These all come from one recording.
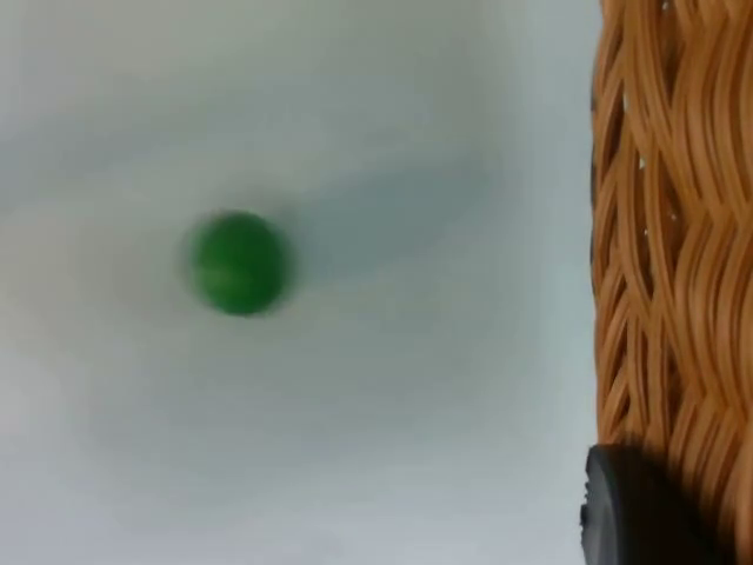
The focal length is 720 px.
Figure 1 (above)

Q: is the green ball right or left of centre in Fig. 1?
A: Left
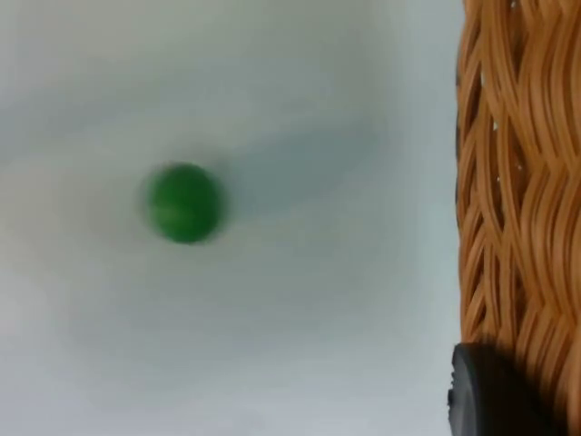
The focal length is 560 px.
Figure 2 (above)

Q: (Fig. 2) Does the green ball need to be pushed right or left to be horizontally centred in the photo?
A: Right
